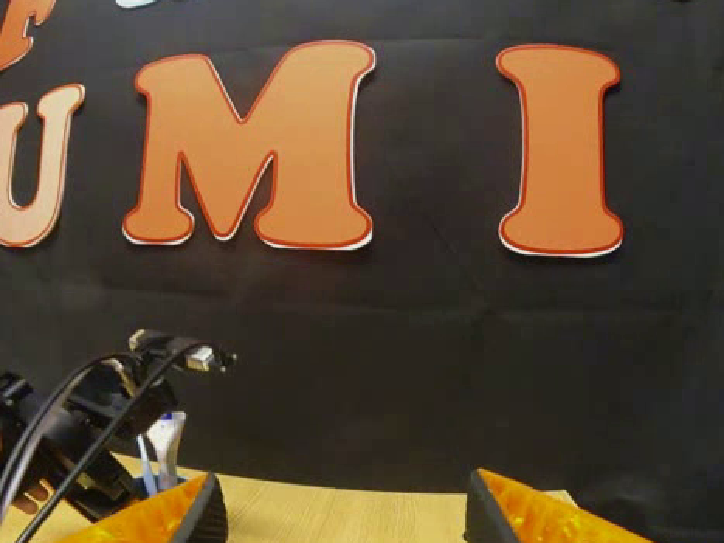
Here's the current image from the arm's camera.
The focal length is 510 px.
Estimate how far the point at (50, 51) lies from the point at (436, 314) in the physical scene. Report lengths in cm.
roughly 76.2 cm
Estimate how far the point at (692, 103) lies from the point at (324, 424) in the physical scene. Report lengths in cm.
roughly 58.7 cm
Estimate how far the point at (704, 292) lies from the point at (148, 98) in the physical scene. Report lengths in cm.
roughly 71.5 cm
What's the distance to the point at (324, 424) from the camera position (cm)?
roughly 55.4 cm
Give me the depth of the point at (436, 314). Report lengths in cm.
roughly 51.0 cm
